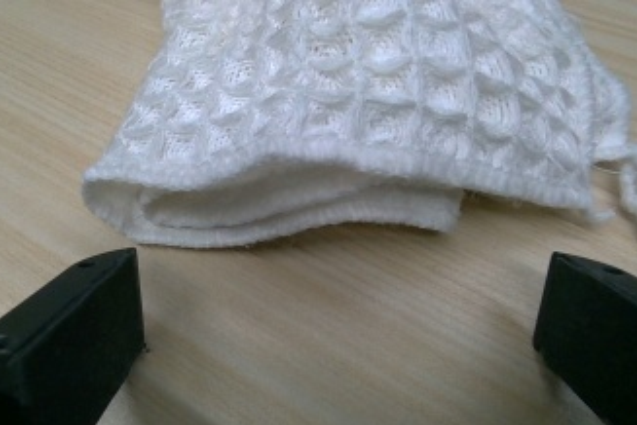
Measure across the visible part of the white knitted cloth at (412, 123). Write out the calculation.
Physical size ~ 13.4 cm
Edge pixels: (126, 120), (626, 126)
Size in pixels = sqrt((626 - 126)**2 + (126 - 120)**2) = 500 px
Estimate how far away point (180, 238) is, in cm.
10.6
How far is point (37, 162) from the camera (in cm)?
12.0
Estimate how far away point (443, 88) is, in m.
0.084
